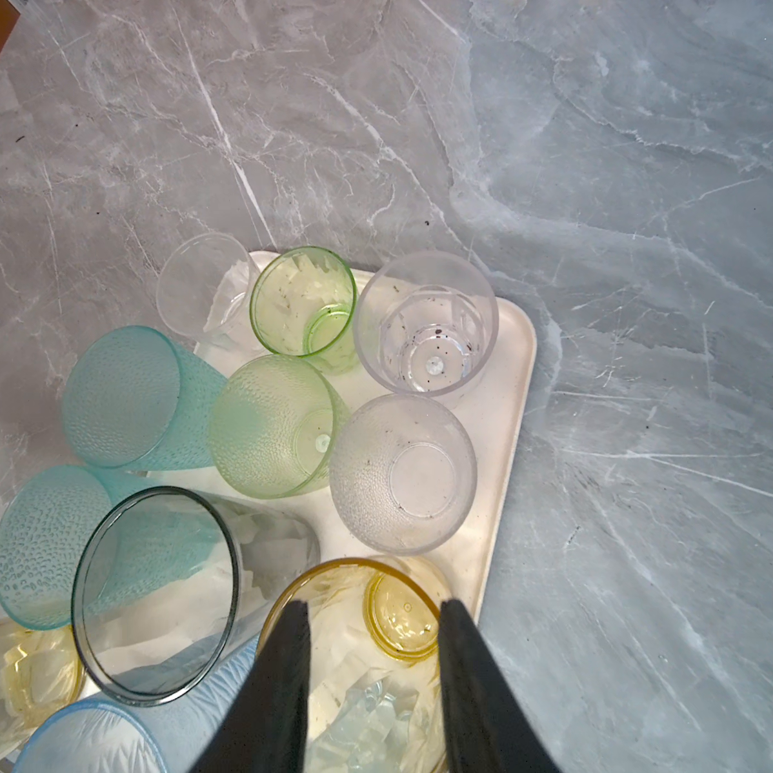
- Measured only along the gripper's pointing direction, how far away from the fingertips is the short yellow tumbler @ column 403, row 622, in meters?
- About 0.129 m along the axis.
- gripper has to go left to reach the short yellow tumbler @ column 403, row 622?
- no
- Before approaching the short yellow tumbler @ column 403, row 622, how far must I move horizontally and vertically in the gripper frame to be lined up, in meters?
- It's 0.018 m to the right and 0.183 m down.
